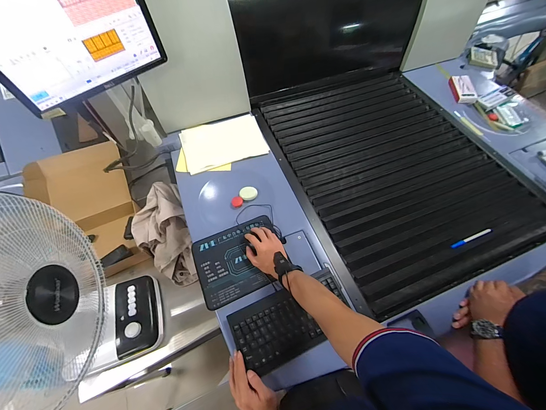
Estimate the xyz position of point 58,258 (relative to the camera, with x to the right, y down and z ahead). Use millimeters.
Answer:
(-605, 150, 658)

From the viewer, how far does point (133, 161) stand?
1.429 m

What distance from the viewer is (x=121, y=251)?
94.8cm

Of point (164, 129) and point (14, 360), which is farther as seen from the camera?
point (164, 129)

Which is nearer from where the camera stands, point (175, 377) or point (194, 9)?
point (194, 9)

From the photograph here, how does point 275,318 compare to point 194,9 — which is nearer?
point 275,318

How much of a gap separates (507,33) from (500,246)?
5.849ft

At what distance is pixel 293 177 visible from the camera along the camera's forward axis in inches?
32.97

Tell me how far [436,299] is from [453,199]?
318 mm

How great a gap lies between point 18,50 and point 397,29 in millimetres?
1385

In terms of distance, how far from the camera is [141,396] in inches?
46.11

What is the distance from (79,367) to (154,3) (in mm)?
1044

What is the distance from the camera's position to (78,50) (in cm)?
55.9

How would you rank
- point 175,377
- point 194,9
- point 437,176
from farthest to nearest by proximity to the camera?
point 175,377 → point 437,176 → point 194,9

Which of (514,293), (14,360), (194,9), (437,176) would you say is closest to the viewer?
(14,360)

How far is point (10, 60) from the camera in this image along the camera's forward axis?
19.40 inches

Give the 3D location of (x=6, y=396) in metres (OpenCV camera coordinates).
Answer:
(-0.520, 0.373, 0.455)

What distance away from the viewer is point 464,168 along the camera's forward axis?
865 mm

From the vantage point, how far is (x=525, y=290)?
0.583 meters

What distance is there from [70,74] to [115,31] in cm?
15.4

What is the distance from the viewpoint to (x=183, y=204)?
0.778 metres

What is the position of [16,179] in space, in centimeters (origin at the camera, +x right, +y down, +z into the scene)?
(-114.1, -11.3, 103.7)

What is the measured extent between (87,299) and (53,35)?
2.271ft
